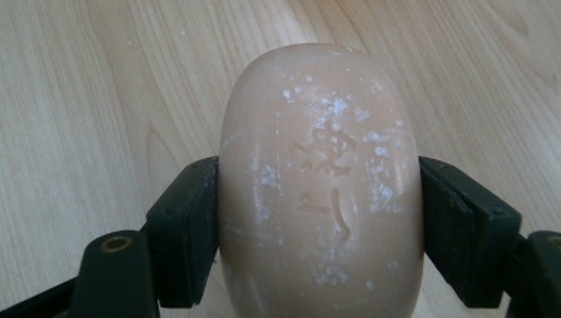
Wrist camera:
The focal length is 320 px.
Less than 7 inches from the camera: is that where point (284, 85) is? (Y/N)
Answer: Y
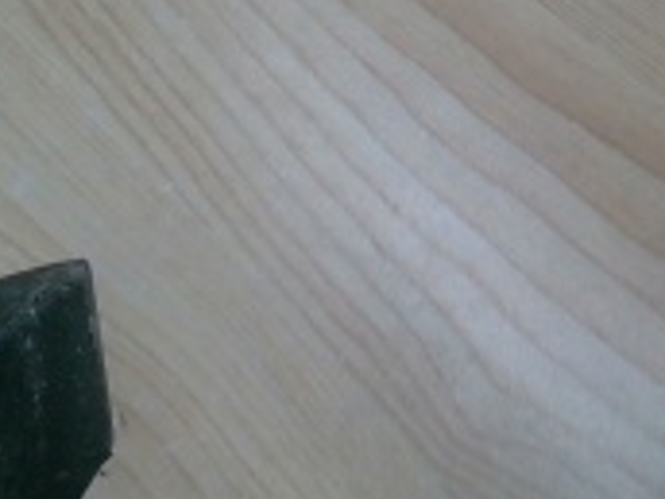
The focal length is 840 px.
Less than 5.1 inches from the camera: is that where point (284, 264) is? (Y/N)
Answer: N
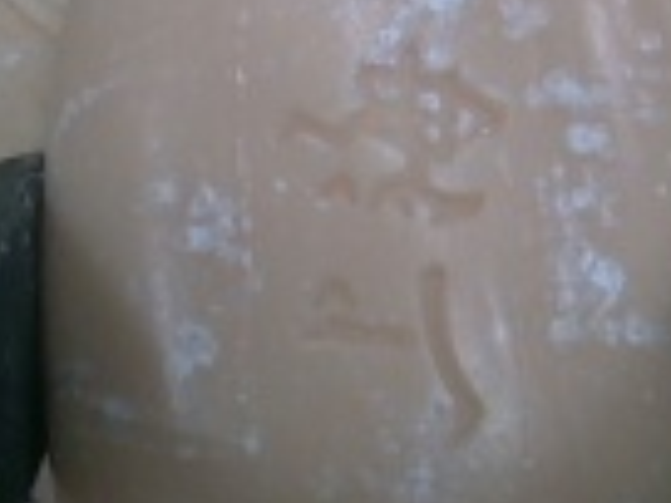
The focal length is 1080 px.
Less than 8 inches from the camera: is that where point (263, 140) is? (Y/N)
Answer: Y
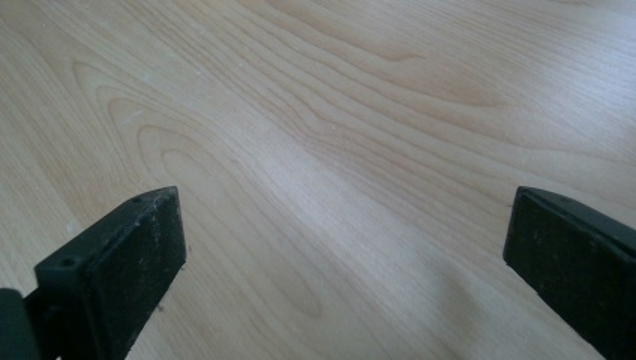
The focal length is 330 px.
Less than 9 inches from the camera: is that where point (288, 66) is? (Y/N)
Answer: Y
